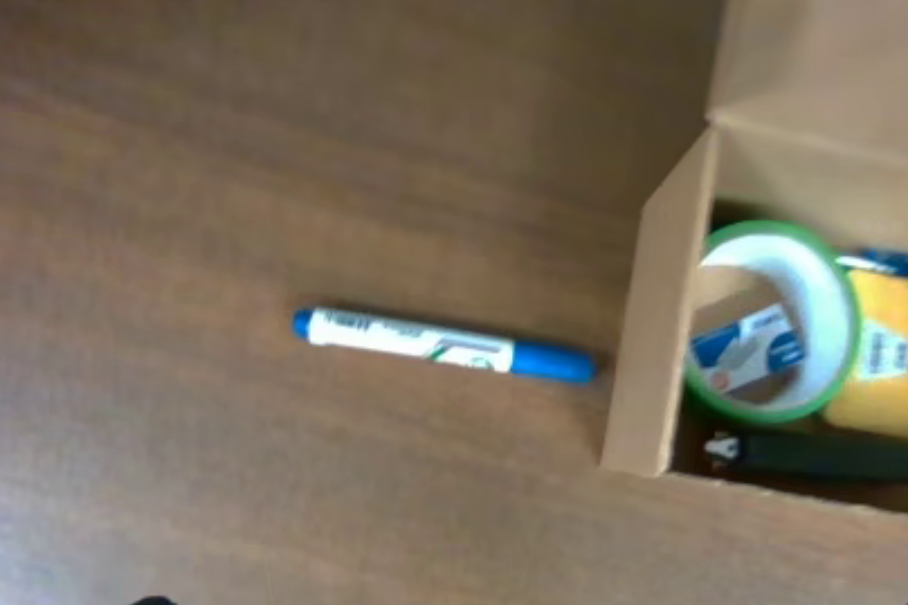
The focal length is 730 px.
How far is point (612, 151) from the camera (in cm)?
37.1
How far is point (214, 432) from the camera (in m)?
0.34
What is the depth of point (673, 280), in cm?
28.1
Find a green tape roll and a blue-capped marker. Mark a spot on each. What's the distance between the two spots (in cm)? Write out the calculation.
Green tape roll: at (769, 248), depth ≈ 33.3 cm
Blue-capped marker: at (331, 327), depth ≈ 33.0 cm
Difference in the image plane ≈ 20.3 cm
Depth difference = 33.3 - 33.0 = 0.3 cm
Total distance = √(difference in the image plane² + depth difference²) = √(20.3² + 0.3²) = 20.3 cm
